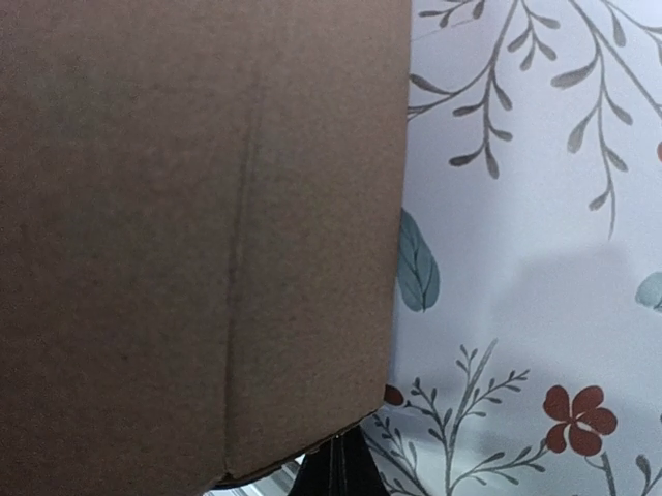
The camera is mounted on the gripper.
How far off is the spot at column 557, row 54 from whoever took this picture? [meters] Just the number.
0.063
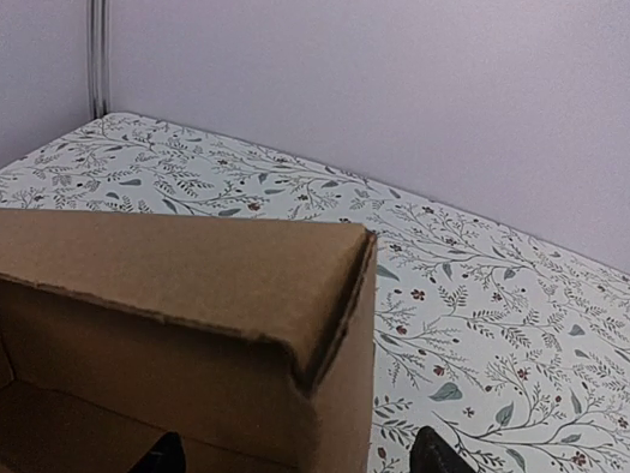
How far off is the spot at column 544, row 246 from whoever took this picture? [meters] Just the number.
0.572
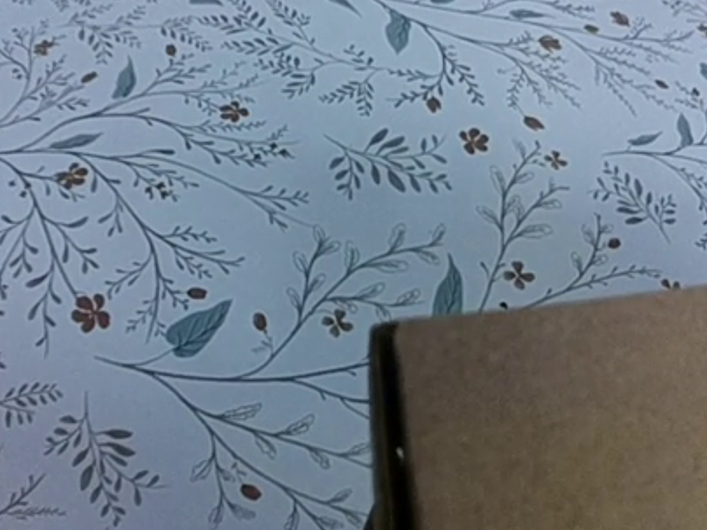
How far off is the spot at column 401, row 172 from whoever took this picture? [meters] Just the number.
0.293
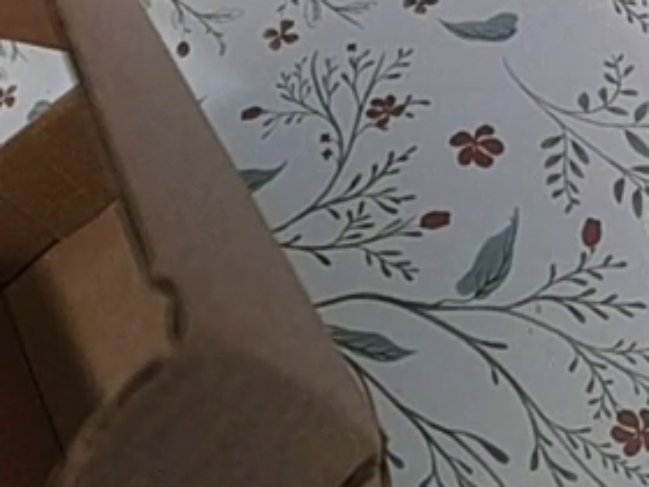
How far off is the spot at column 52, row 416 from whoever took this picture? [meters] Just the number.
0.255
